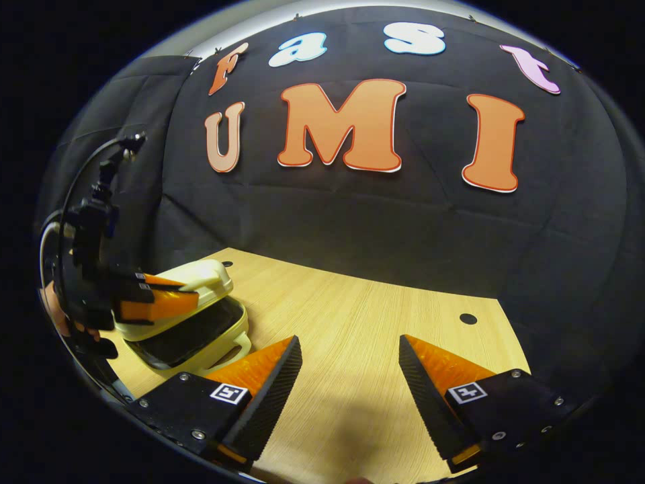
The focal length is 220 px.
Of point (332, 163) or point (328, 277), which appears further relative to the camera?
point (328, 277)

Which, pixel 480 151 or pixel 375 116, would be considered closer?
pixel 480 151

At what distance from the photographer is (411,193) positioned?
0.520 m

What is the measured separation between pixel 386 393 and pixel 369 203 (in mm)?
523

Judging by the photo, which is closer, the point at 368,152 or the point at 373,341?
the point at 373,341

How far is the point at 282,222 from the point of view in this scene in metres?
0.741

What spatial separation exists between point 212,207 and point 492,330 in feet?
3.754

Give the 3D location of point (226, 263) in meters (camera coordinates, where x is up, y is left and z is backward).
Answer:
(-0.094, 0.383, -0.792)

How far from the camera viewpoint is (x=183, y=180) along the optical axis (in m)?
0.885

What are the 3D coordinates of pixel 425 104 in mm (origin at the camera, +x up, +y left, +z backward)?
(404, -246, -397)

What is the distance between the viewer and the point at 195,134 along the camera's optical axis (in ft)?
2.509

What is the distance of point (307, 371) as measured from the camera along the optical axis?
1.125 ft

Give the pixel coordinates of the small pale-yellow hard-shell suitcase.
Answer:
[186,320]

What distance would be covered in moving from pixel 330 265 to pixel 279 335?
35.2 centimetres

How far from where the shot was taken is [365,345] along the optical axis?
41.4cm

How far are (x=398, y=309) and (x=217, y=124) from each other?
1.017m

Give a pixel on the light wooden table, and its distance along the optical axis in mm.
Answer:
(353, 350), 399 mm

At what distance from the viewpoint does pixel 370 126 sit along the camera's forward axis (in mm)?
481

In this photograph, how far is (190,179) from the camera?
865 millimetres
